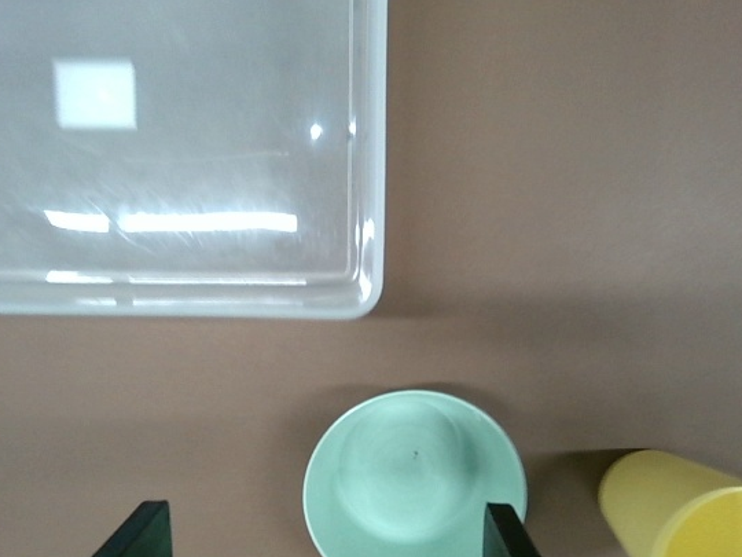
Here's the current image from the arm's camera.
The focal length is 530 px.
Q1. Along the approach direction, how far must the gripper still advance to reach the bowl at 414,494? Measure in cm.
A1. about 16.2 centimeters

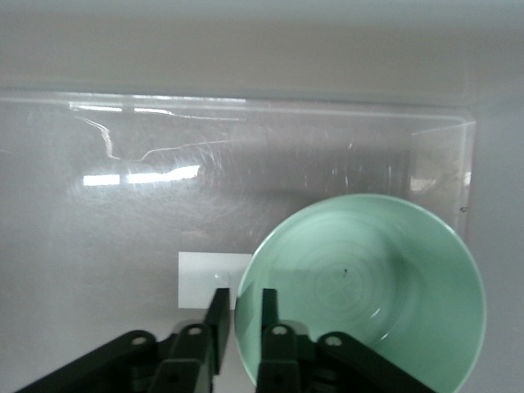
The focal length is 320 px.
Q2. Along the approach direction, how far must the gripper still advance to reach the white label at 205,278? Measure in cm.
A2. about 3.3 centimeters

